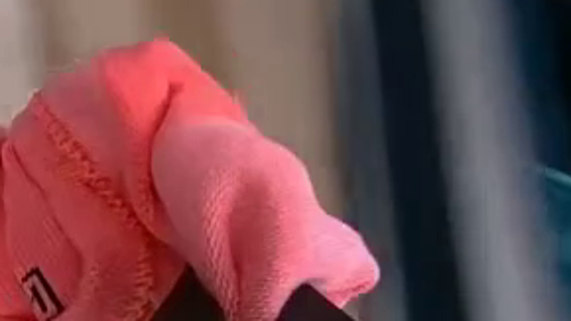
How much distance separates the camera from the pink cloth near (101, 225) in cm?
~10.1 cm.

need distance the pink cloth near (101, 225) to pixel (353, 134)
(in cm)
~20.7 cm.

Which one is closer up, pixel (150, 83) or pixel (463, 256)?
Pixel (150, 83).

Give me the range from the camera to pixel (353, 134). (in cm)
~29.8 cm.

From the camera's viewpoint, is pixel (499, 245) closer in than pixel (331, 245)? True or false?
False.

Under 4 cm from the camera, pixel (95, 227)? True or false?
False.

